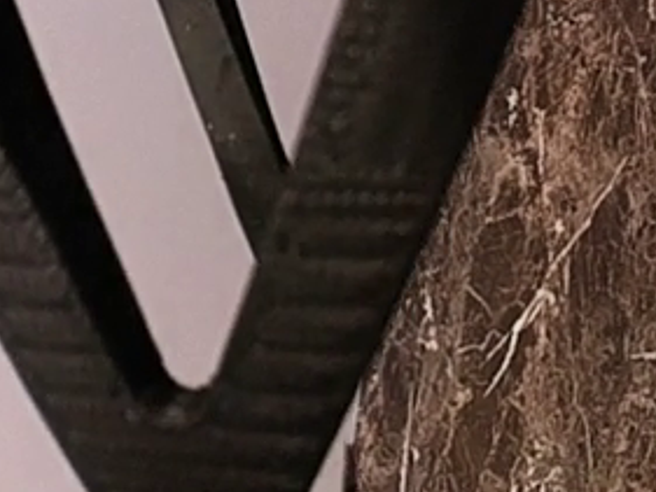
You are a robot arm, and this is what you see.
Is point column 521, row 192 in excess of 40cm from the lens? Answer yes or no.
Answer:
yes
what's the real distance point column 521, row 192 to point column 71, row 169
Reply in plain English.
Answer:
Just about 45.9cm.
What's the distance from my viewpoint to point column 71, row 169? Reply in plain English.
Answer:
It's 5.9cm away.
Check whether point column 271, row 336 lies at a greater depth than point column 570, row 262. Answer yes or no.
Answer:
no
Estimate the real-world distance between point column 652, row 129 and point column 271, row 336. Reply in plain English.
Answer:
I'd say 38.9cm.
Please compute the straight-line distance between point column 377, row 276 and point column 570, row 262. Reply in plain English.
Answer:
It comes to 41.1cm.
